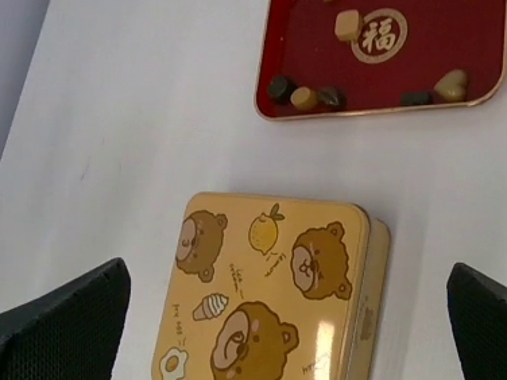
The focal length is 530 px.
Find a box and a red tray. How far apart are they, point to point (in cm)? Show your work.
Box: at (264, 341), depth ≈ 41.3 cm
Red tray: at (453, 11), depth ≈ 46.0 cm
Difference across the image ≈ 32.1 cm
Depth difference = 46.0 − 41.3 = 4.7 cm
Total distance = √(difference across the image² + depth difference²) = √(32.1² + 4.7²) = 32.4 cm
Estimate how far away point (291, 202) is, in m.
0.43
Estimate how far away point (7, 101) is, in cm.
80.1
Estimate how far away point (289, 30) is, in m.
0.55
